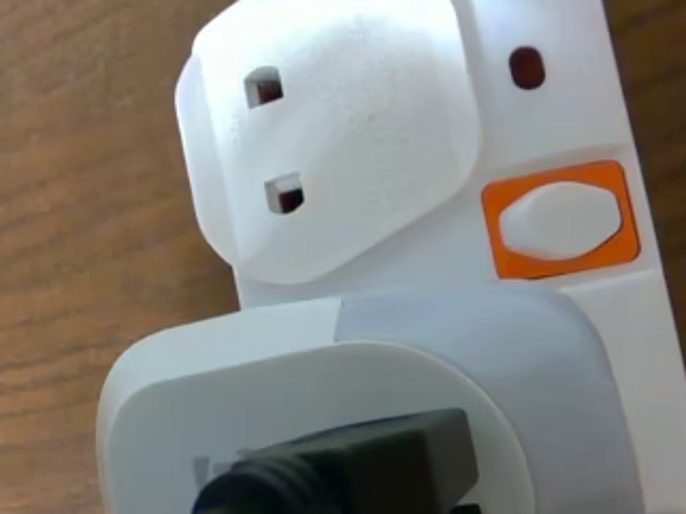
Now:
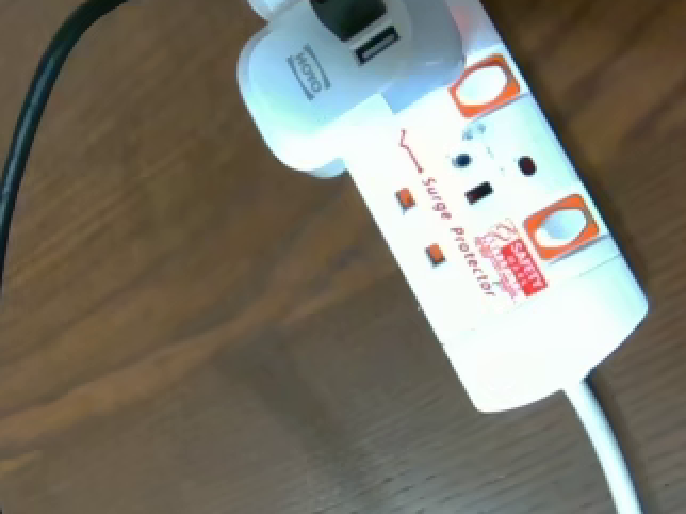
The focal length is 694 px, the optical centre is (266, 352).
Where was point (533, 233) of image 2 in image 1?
out of view
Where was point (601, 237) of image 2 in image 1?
out of view
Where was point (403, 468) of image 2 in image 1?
out of view
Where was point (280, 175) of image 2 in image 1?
hidden
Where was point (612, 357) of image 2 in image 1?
out of view
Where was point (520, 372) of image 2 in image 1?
out of view
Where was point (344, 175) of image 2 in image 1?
out of view
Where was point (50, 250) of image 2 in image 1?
out of view
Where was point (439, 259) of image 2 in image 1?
out of view
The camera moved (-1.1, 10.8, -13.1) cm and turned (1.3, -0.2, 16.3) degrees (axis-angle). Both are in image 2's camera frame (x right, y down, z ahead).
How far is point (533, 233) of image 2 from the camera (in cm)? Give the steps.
In image 1: out of view, so can't triangulate
Estimated depth: about 22.6 cm
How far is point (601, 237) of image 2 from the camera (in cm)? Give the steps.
In image 1: out of view, so can't triangulate
Estimated depth: about 22.4 cm
